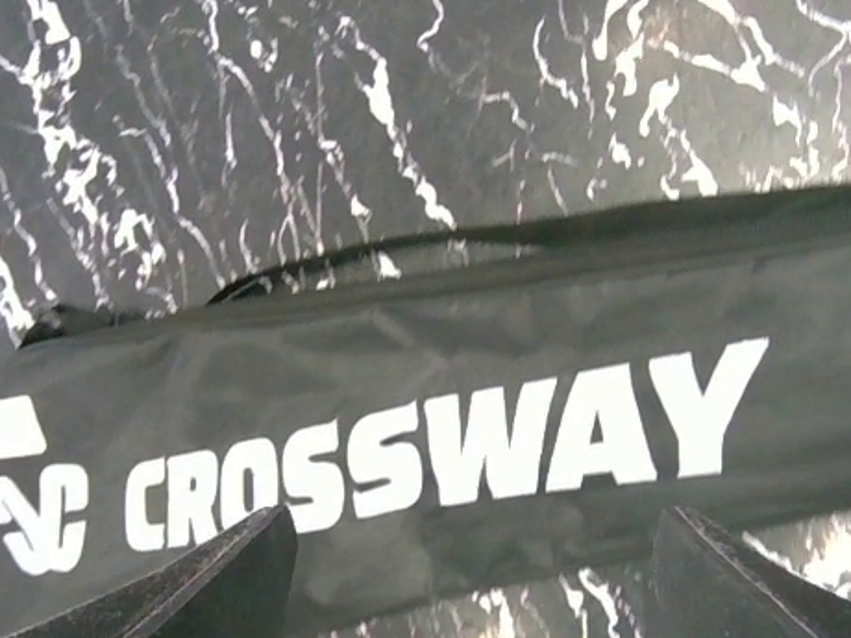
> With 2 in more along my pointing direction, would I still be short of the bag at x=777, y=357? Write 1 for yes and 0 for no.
1
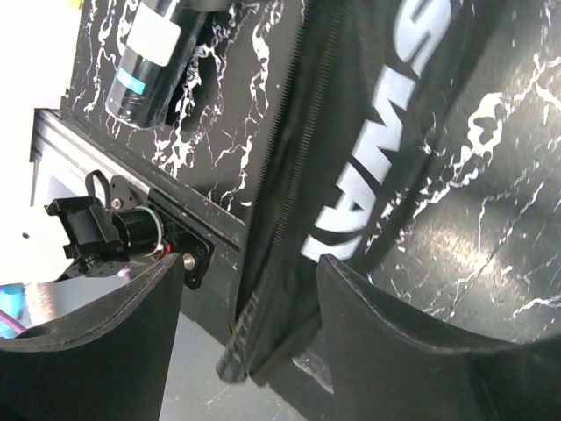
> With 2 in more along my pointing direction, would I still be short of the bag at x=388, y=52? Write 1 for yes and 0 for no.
1
